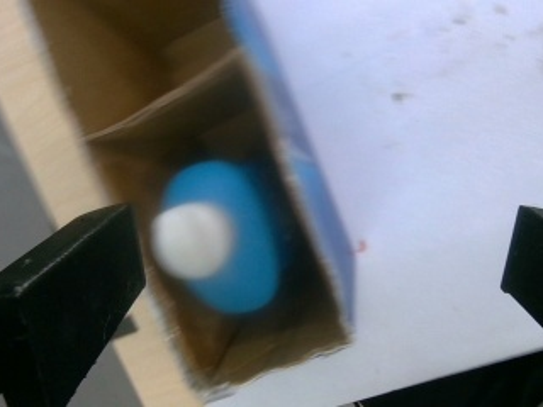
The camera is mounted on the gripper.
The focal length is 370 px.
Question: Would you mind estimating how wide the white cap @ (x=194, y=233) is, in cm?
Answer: About 3.4 cm

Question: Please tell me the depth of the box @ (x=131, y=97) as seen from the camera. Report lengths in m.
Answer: About 0.257 m

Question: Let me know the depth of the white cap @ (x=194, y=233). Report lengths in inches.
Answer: About 6.0 in

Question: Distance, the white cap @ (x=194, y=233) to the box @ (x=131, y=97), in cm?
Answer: About 15.3 cm

